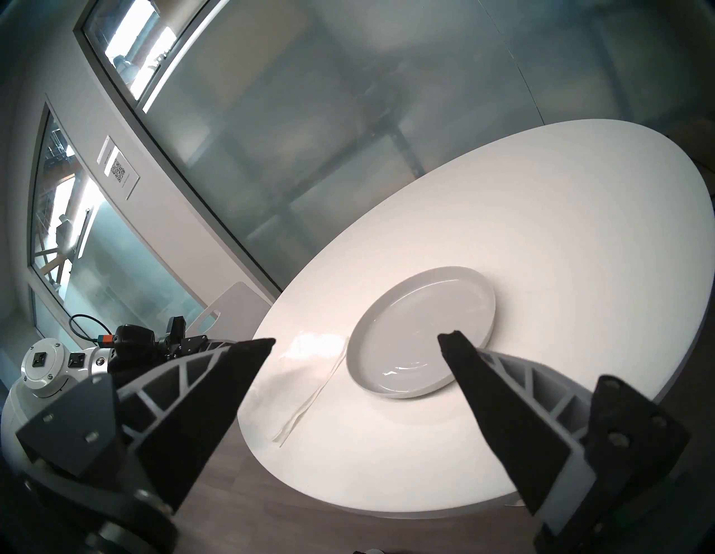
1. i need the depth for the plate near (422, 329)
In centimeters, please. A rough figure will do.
About 31 cm.
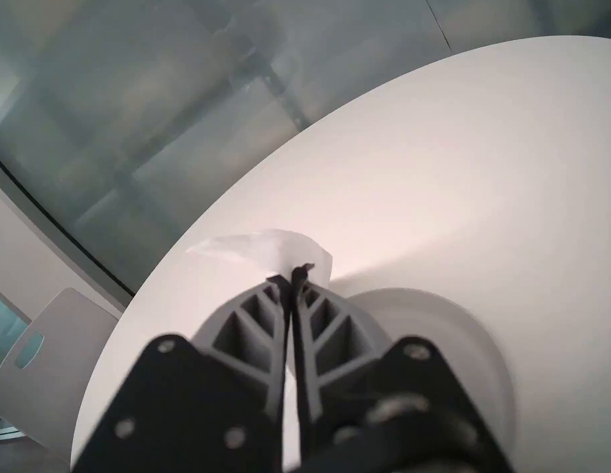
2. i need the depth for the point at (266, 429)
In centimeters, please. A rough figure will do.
About 6 cm.
